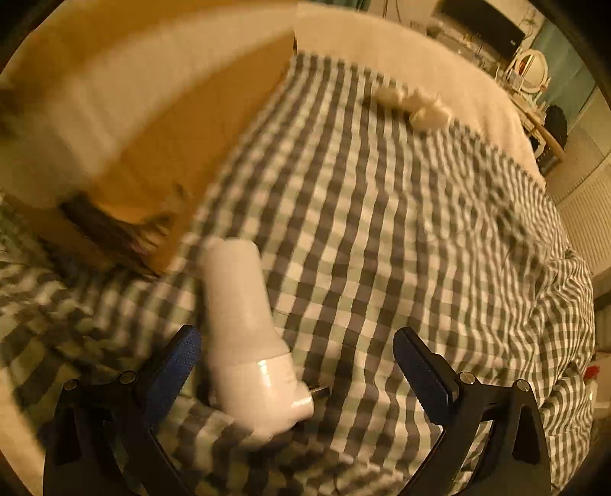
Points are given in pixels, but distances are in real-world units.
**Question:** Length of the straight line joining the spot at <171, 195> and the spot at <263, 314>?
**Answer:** Looks like 7.5 centimetres.

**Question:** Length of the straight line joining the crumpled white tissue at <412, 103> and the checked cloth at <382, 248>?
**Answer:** Looks like 17.9 centimetres.

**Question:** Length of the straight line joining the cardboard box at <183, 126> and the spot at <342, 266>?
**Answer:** Looks like 11.9 centimetres.

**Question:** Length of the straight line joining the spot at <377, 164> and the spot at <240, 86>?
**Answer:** Looks like 13.2 centimetres.

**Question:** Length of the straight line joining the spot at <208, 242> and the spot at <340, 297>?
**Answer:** Looks like 8.7 centimetres.

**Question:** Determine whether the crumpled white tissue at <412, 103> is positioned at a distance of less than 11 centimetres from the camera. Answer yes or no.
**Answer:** No

